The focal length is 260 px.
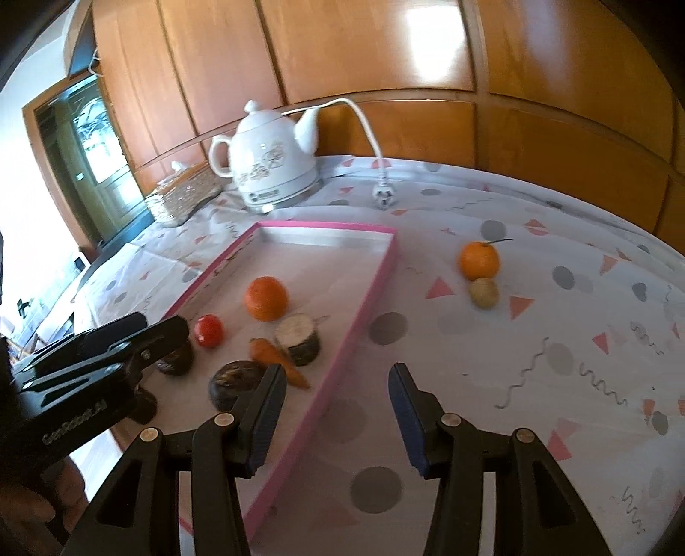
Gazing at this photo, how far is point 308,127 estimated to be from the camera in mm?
350

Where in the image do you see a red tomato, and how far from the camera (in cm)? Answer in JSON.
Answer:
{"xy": [209, 330], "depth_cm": 21.4}

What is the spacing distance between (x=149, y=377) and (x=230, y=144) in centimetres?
37.9

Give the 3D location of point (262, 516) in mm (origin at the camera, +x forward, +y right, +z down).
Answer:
(115, -45, 134)

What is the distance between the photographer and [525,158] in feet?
0.942

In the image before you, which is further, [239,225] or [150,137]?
[150,137]

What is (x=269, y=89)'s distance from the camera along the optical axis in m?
0.418

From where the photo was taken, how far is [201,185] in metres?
0.529

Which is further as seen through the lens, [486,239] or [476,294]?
[486,239]

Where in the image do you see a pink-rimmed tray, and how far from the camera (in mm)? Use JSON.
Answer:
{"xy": [364, 308], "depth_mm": 191}

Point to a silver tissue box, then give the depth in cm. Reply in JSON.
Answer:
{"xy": [186, 195], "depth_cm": 50.1}

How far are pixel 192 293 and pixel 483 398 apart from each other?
284 millimetres

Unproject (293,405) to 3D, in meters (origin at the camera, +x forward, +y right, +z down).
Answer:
(0.170, -0.030, 0.074)

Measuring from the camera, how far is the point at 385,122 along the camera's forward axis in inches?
14.85

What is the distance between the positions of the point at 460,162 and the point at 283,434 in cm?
44.7

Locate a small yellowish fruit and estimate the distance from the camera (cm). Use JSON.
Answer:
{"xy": [484, 292], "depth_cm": 19.1}

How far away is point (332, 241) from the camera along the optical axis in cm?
28.9

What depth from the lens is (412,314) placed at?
0.209 m

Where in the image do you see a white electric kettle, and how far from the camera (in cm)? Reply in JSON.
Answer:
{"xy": [273, 162], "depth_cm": 35.8}

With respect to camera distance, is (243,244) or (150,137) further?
(150,137)

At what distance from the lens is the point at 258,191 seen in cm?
39.2

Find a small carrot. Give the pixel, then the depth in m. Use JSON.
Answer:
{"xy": [266, 350], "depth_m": 0.184}

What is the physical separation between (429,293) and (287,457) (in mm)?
171
